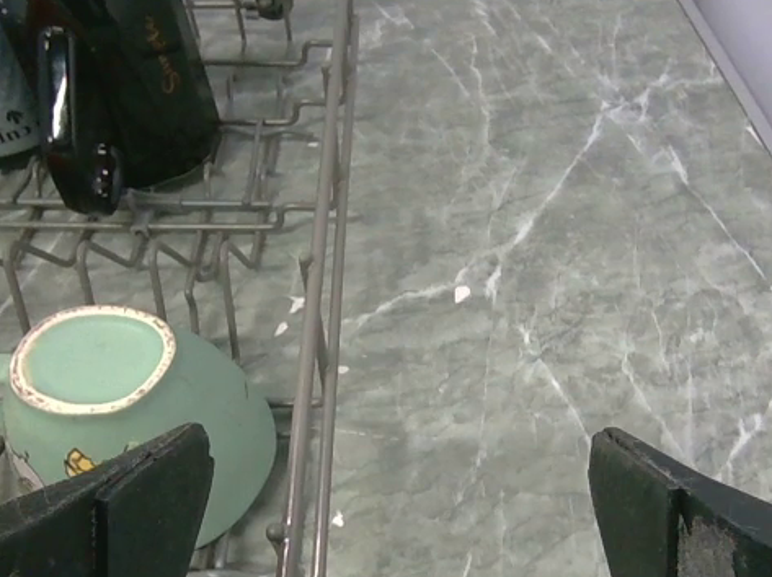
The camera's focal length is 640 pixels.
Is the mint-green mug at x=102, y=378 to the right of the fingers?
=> Nope.
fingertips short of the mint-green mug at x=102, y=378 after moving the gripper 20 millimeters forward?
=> Yep.
